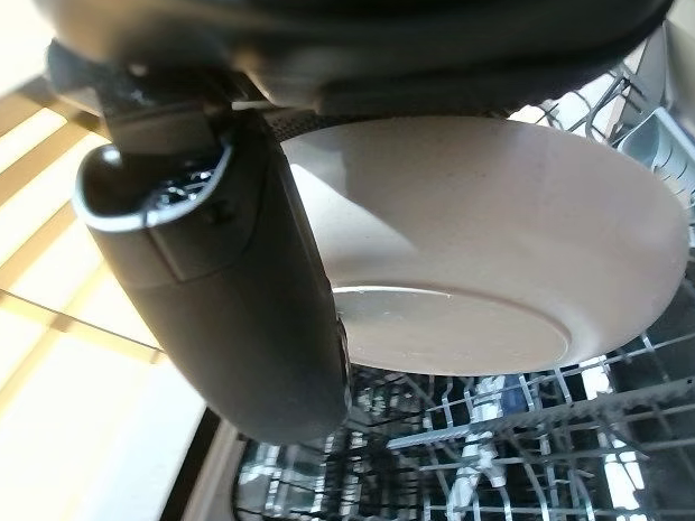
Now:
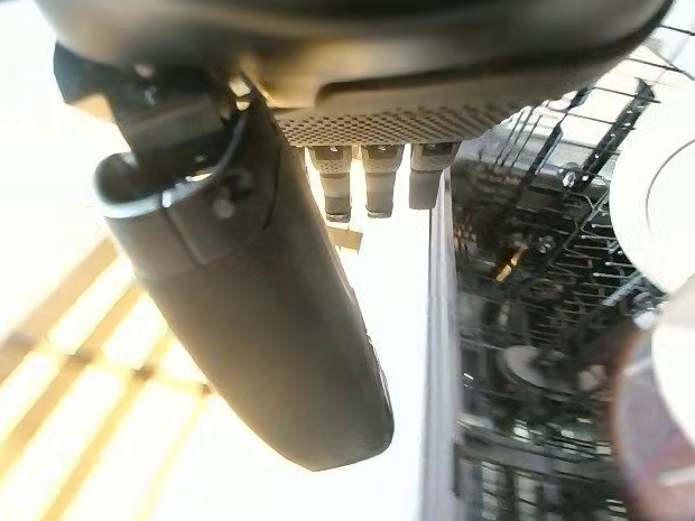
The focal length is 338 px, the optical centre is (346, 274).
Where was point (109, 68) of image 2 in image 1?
on the gripper
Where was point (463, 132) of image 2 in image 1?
on the gripper
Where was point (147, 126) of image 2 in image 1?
on the gripper
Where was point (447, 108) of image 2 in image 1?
on the gripper
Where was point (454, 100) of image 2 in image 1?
on the gripper
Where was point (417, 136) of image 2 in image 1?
on the gripper
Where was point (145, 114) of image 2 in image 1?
on the gripper
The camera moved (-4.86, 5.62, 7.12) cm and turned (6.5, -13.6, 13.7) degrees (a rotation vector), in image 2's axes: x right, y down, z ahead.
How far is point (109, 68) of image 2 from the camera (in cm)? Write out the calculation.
Match in image 1: it moves with the camera, so can't triangulate
Depth ≈ 4.9 cm
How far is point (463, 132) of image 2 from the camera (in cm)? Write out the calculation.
Match in image 1: it moves with the camera, so can't triangulate
Depth ≈ 7.6 cm
